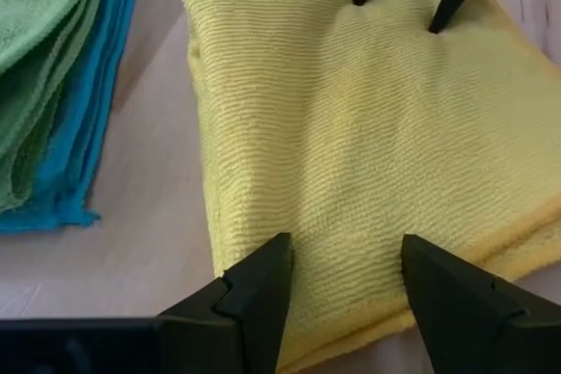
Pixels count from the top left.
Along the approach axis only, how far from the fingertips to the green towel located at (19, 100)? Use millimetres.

11

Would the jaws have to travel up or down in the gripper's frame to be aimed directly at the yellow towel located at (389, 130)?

up

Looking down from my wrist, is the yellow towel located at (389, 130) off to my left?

No

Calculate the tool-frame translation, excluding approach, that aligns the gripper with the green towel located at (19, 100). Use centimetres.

left: 10.3 and up: 4.6

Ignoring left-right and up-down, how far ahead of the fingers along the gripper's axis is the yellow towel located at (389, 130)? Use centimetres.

3.2

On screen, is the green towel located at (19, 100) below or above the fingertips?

Above

